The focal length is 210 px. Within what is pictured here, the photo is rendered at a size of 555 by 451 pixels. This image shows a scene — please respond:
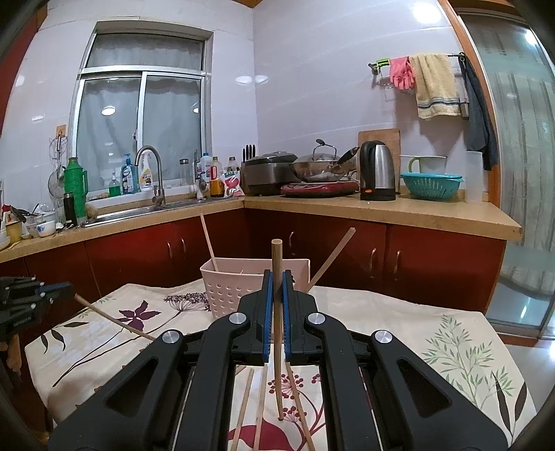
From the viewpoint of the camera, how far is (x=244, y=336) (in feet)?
0.232

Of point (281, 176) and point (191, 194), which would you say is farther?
point (191, 194)

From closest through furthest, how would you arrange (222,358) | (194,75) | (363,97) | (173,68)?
1. (222,358)
2. (363,97)
3. (173,68)
4. (194,75)

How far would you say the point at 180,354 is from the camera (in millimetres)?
59

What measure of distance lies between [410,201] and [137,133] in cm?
166.8

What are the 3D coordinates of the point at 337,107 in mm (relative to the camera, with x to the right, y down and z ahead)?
(377, -734, 1174)

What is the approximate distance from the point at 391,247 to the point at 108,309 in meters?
0.833

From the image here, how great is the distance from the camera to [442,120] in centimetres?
73.7

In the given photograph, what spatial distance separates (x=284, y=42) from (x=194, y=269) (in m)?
1.830

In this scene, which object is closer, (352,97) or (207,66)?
(352,97)

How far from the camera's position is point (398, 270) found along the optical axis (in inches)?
22.11

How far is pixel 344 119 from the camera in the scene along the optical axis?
1.159 metres

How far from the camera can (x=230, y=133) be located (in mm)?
1595

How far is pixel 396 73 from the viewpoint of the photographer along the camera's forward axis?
73.6cm

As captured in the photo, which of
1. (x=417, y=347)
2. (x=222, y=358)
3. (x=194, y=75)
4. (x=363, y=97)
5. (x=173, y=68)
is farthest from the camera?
(x=194, y=75)

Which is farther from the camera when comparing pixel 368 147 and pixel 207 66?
pixel 207 66

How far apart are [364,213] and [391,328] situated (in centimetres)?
35.8

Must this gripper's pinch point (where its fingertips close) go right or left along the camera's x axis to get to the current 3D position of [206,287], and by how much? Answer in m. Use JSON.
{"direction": "left", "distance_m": 0.128}

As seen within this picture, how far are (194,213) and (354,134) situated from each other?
0.986 m

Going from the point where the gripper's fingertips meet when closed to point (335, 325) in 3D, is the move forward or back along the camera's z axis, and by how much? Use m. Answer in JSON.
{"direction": "back", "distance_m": 0.055}

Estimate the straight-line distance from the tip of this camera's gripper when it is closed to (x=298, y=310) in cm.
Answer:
4.2

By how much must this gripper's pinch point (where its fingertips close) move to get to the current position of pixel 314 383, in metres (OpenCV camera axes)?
(0.053, 0.204, 0.123)

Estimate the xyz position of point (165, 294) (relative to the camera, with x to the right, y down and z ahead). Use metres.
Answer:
(-0.328, 0.207, 0.541)

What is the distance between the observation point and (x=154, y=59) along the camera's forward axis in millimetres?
1195

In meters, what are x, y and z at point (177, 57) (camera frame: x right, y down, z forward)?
(-0.900, -1.496, 1.324)

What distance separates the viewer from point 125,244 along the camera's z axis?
69.0 centimetres

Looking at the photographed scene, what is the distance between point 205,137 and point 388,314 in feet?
5.486
